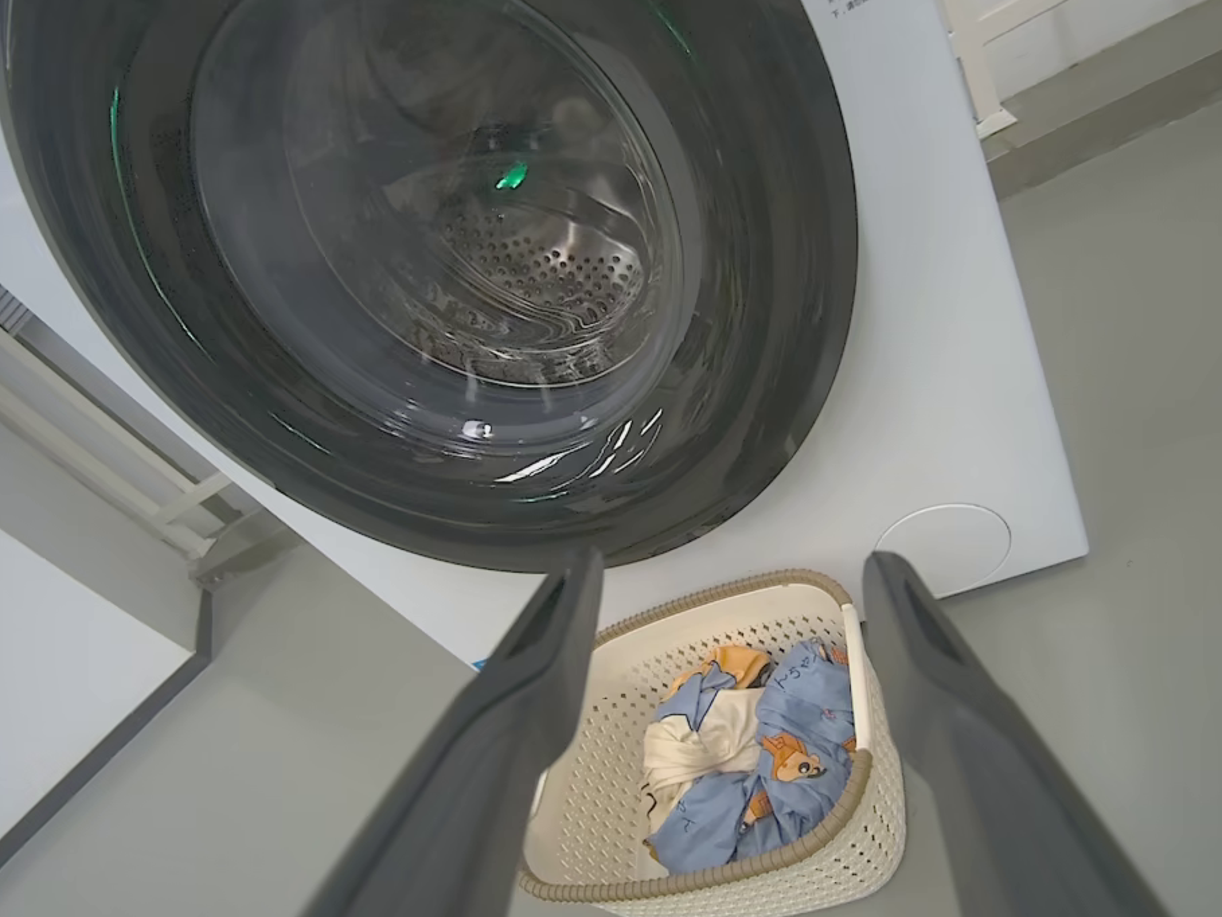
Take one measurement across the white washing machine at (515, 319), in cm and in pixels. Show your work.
Physical size ~ 61.4 cm
Opposite edges: (43, 319), (1027, 319)
Apparent size = 1027 - 43 = 984 px
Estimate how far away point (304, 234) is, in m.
0.40
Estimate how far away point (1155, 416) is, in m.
0.62
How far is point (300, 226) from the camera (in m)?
0.40
